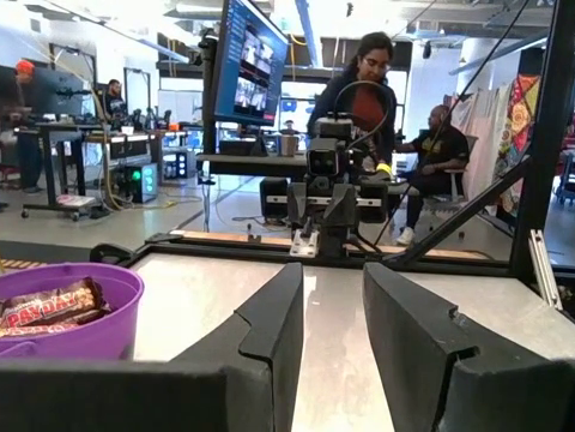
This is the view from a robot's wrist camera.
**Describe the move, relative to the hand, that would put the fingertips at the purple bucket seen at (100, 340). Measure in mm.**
left: 162 mm; down: 130 mm; forward: 147 mm

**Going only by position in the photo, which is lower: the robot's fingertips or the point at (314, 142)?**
the robot's fingertips

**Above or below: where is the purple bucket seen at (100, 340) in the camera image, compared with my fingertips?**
below

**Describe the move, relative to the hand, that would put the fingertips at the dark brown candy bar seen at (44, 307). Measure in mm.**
left: 236 mm; down: 134 mm; forward: 197 mm

